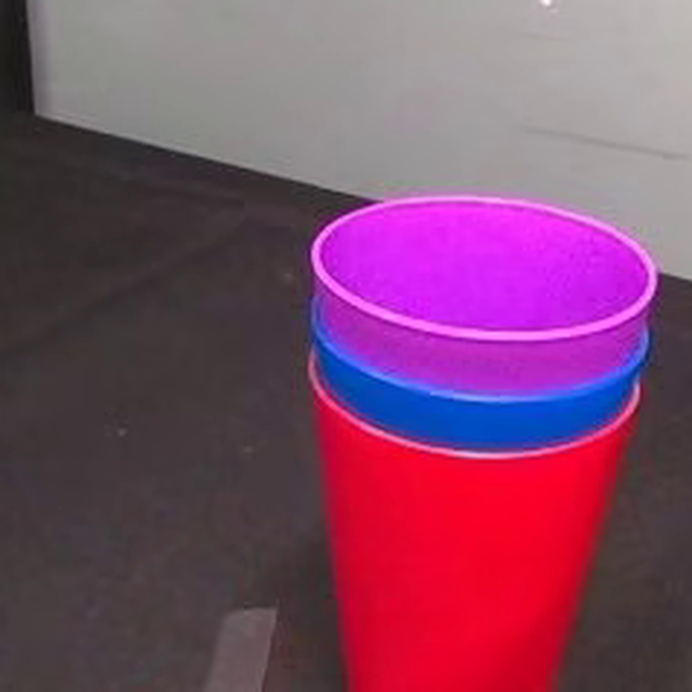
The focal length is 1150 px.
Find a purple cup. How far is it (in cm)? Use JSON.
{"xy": [478, 295], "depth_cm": 23.9}
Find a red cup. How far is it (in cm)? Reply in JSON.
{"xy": [460, 548], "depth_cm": 20.3}
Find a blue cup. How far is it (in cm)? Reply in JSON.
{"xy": [414, 411], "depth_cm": 19.2}
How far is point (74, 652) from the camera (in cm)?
25.7
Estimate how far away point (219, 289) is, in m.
0.433
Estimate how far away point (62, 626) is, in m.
0.264
